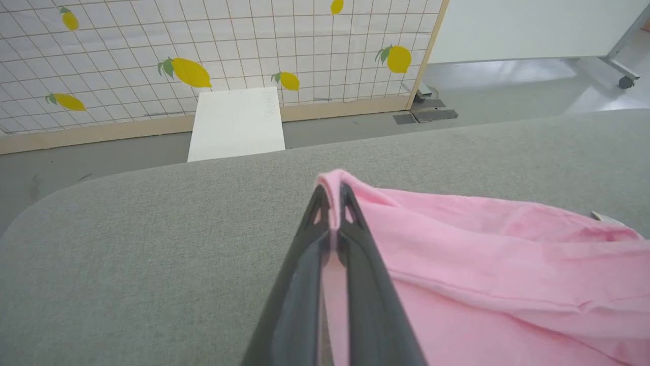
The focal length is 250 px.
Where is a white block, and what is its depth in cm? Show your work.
Position in the image: (237, 122)
Edge pixels: (193, 127), (280, 117)
Apparent size = √((280 - 193)² + (127 - 117)²) = 88 px
True size ≈ 21.8 cm
Depth = focal length × true size / apparent size = 250 × 21.8 / 88 = 61.9 cm
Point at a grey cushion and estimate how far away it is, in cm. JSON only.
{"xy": [143, 253], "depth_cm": 21.3}
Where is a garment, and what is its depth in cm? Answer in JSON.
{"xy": [520, 276], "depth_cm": 19.9}
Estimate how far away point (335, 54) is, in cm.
69.1
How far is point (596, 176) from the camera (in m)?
0.285
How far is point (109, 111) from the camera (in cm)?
68.1
